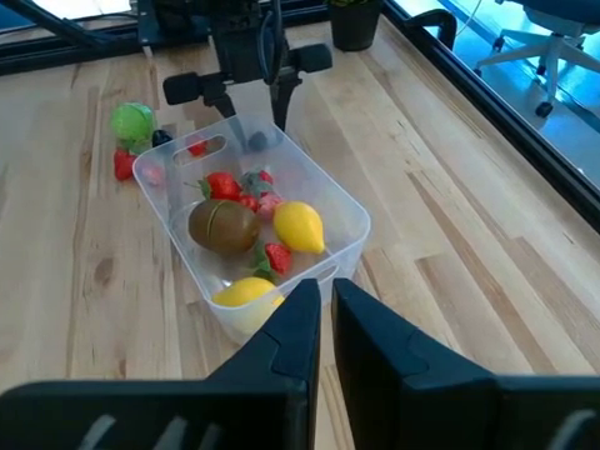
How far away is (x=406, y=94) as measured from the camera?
0.566 m

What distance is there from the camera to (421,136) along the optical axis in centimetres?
50.7

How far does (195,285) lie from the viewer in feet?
1.236

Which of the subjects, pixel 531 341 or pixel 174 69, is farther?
pixel 174 69

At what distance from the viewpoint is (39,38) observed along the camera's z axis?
2.229 ft

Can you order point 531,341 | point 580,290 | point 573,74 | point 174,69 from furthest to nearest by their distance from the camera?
point 573,74, point 174,69, point 580,290, point 531,341

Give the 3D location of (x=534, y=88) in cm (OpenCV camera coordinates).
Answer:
(117.4, -68.7, 205.5)

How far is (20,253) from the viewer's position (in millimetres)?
406

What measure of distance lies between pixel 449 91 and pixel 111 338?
0.515 metres

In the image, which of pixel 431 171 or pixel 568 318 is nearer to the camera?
pixel 568 318

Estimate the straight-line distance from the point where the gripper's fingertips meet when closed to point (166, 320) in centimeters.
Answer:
28.3

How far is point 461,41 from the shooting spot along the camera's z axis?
7.824 ft

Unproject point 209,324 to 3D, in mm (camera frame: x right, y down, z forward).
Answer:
(-79, 86, 352)

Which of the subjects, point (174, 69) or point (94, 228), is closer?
point (94, 228)

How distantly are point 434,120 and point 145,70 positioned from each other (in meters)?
0.442

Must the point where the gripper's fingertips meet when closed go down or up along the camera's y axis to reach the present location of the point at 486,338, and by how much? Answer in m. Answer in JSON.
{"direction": "down", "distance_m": 0.075}

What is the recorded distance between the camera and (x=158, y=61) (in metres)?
0.647

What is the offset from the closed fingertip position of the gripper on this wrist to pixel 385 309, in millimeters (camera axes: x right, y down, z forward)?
(10, -1, -24)

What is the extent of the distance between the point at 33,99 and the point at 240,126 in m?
0.391

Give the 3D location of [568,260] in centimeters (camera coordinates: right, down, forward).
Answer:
(25.1, 3.3, 38.5)

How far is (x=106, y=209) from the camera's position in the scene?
442 mm

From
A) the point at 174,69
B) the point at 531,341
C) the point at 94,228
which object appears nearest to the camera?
the point at 531,341

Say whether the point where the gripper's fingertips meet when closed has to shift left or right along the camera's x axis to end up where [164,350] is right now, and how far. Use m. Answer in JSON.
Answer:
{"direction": "left", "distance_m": 0.122}

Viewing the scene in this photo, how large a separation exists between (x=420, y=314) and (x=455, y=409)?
32.7cm

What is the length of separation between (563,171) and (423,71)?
0.841ft

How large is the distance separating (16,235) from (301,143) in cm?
33.3

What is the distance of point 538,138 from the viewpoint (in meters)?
0.472
